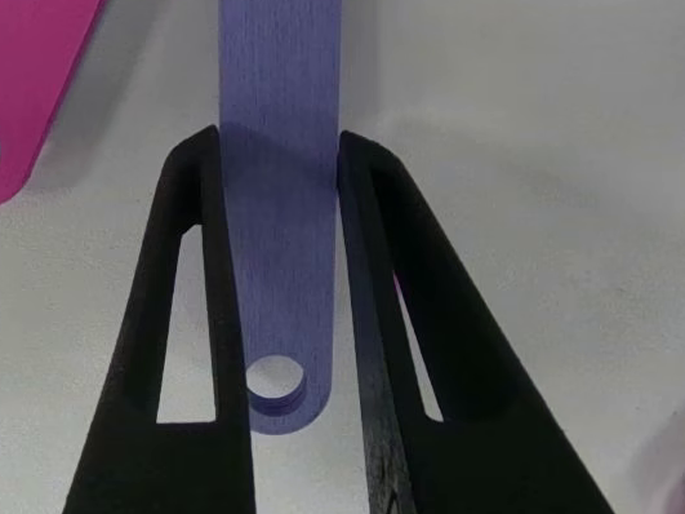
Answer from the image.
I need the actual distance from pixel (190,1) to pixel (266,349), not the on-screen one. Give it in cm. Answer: approximately 5.5cm
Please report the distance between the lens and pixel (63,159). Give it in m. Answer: approximately 0.130m
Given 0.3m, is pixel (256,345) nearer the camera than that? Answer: yes
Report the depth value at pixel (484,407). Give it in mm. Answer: approximately 88mm
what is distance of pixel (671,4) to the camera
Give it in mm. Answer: approximately 136mm
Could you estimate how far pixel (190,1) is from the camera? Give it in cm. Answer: approximately 12.5cm
